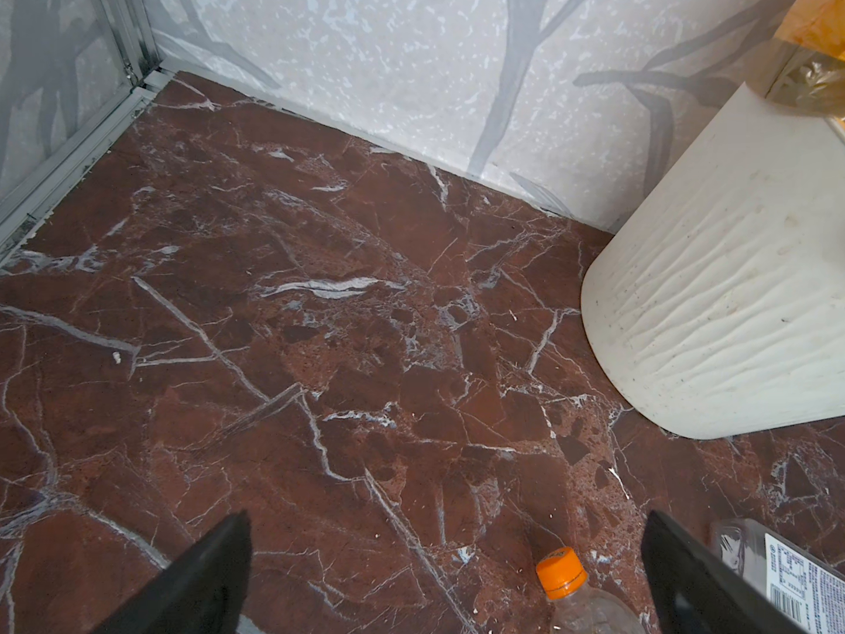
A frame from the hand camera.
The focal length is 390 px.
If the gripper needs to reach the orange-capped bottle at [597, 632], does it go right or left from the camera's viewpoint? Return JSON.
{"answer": "right"}
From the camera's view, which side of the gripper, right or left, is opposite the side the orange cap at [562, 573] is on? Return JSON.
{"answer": "left"}
